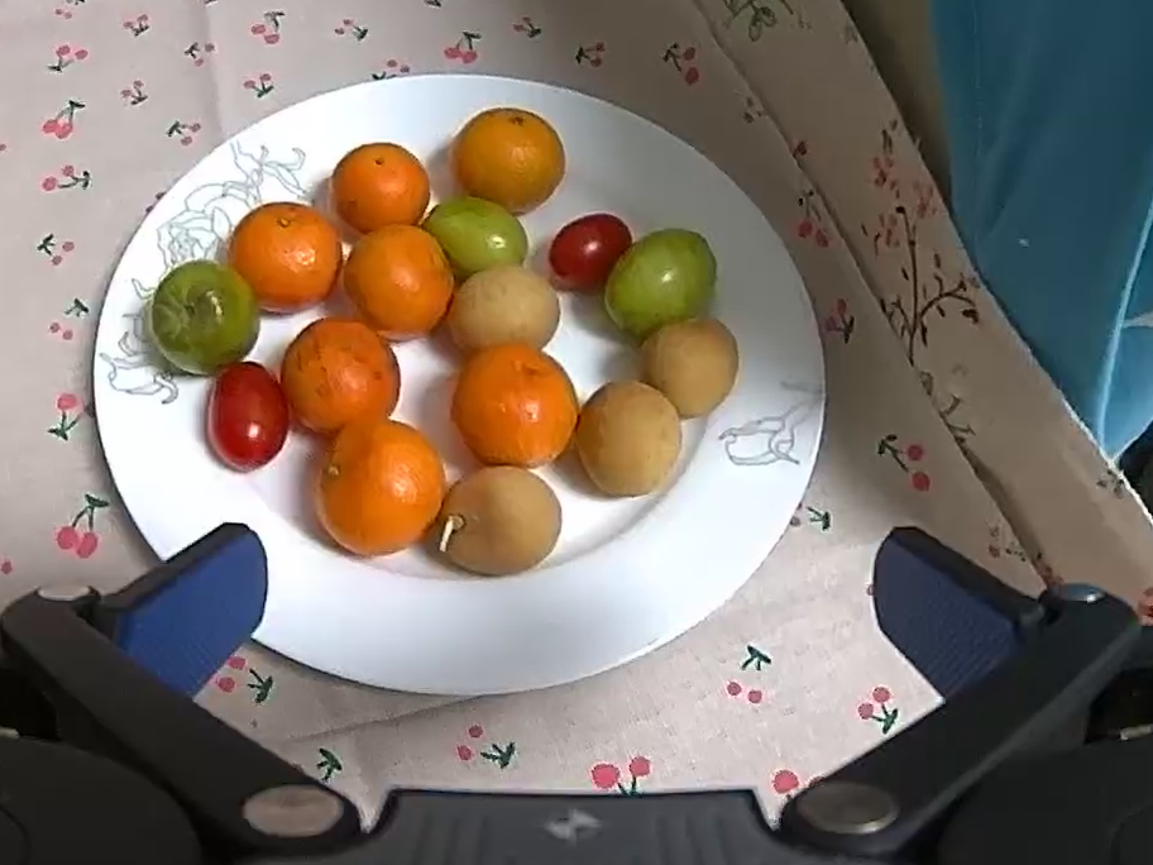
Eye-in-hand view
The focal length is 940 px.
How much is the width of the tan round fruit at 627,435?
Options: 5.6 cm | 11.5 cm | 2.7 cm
2.7 cm
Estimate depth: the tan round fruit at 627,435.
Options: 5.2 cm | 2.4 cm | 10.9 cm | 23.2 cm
23.2 cm
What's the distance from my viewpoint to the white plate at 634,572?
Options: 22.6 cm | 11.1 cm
22.6 cm
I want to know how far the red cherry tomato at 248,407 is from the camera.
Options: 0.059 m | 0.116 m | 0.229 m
0.229 m
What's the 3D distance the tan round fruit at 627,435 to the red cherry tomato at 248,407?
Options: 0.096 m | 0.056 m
0.096 m
